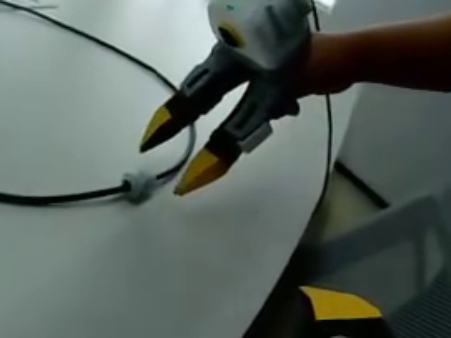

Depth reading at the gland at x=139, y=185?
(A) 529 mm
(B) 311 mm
B
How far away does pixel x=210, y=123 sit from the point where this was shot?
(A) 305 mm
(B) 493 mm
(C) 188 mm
B
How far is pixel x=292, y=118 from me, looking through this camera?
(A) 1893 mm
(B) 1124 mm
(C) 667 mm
C
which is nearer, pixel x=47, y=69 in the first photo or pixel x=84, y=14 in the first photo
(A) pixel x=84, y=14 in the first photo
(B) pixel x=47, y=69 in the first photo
B
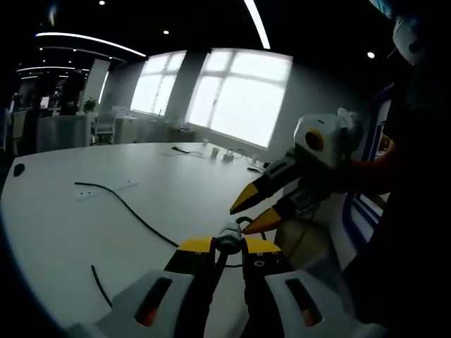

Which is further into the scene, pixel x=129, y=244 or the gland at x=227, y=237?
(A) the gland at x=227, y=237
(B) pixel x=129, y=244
B
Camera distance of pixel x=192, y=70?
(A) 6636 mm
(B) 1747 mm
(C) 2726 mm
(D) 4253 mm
C
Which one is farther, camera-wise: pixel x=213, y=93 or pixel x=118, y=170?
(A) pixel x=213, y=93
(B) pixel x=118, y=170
A
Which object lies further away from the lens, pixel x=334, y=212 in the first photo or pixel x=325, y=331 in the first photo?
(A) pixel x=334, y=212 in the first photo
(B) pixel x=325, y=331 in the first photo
A
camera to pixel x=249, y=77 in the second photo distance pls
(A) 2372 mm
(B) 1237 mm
A
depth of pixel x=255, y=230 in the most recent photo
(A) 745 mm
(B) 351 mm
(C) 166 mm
C
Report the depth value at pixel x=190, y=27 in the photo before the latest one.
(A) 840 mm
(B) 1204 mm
A
